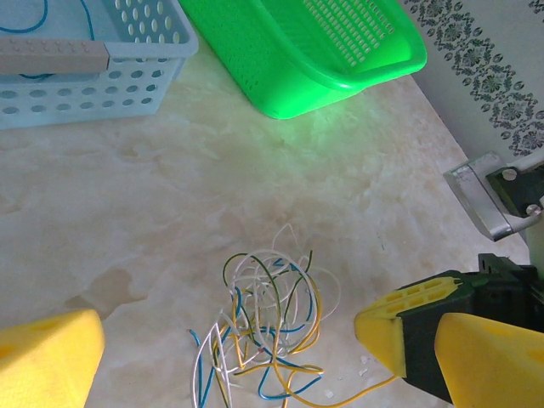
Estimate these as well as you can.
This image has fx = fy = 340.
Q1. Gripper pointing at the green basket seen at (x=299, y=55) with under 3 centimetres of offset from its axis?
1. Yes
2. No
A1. 2

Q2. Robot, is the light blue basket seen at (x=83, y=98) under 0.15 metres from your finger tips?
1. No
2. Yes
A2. 1

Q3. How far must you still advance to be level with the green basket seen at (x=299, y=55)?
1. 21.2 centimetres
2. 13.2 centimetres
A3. 1

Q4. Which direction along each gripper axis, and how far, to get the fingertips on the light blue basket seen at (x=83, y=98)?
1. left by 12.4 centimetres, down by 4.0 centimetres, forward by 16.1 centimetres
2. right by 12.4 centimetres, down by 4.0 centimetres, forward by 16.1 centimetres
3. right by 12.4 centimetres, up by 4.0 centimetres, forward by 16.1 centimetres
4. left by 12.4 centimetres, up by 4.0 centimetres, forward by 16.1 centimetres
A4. 4

